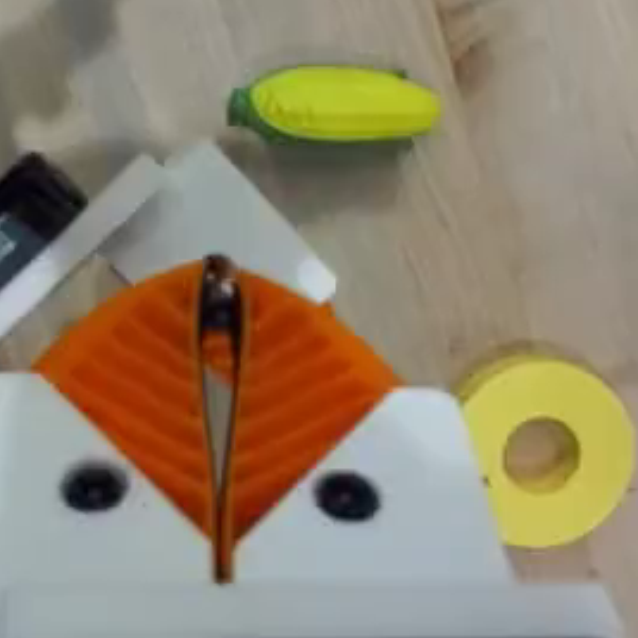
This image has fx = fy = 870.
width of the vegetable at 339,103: 3.3 cm.
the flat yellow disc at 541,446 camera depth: 41.2 cm.
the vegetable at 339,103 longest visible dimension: 9.1 cm.
